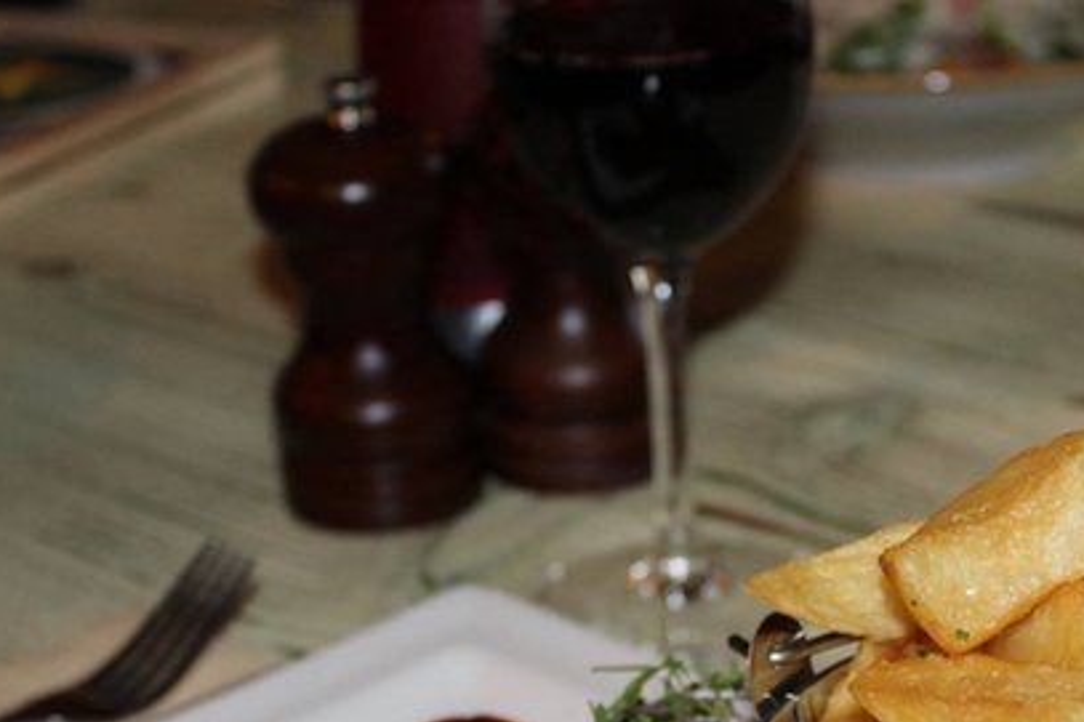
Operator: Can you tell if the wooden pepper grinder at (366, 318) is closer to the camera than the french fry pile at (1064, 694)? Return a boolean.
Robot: False
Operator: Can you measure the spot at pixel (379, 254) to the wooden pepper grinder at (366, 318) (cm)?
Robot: Approximately 2.0 centimetres
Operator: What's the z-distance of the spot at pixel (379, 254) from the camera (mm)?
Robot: Approximately 870 millimetres
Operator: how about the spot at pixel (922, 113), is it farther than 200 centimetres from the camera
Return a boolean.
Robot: False
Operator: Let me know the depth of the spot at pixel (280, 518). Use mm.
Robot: Approximately 926 millimetres
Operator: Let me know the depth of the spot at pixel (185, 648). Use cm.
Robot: Approximately 83.5 centimetres
